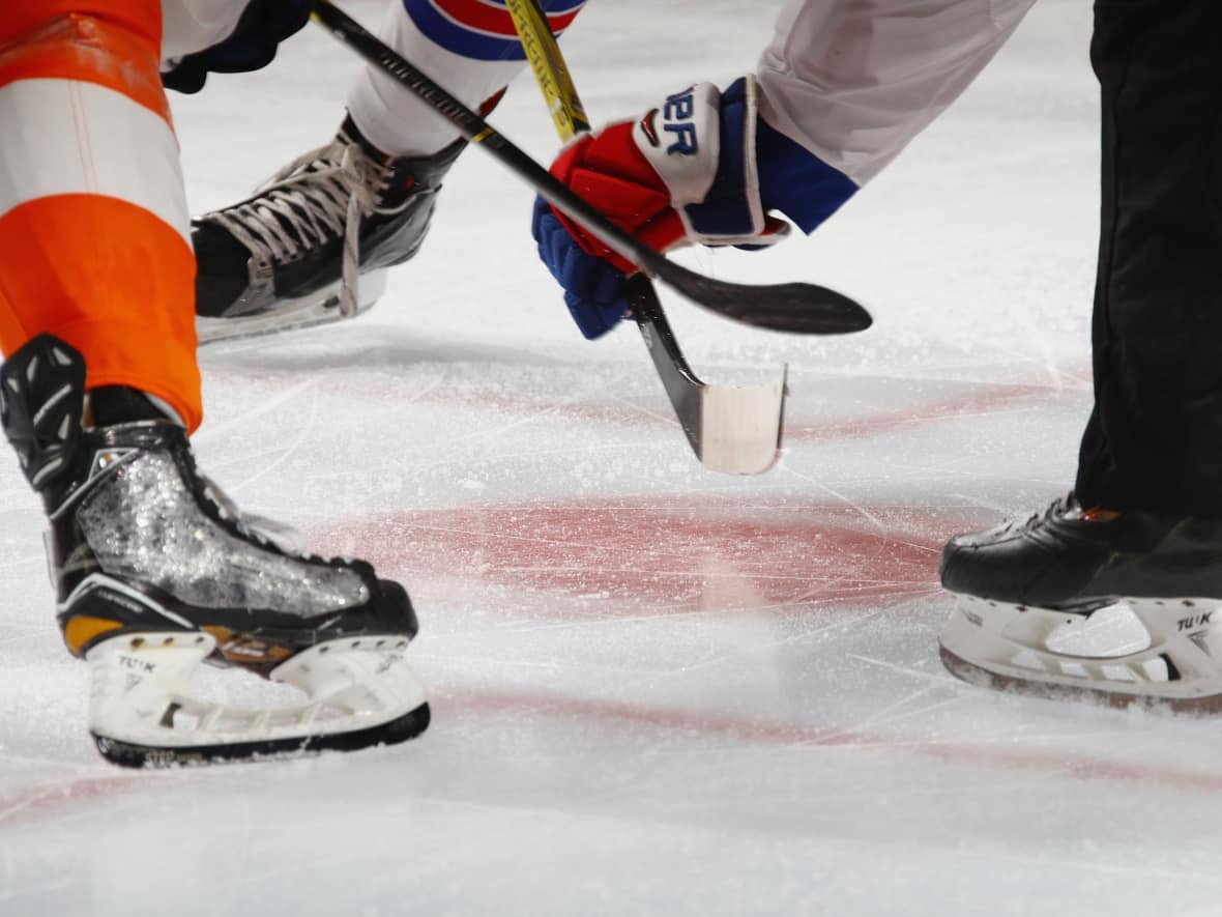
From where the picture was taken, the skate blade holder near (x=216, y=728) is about 1.65 m away.
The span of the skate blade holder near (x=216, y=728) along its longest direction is 0.23 m.
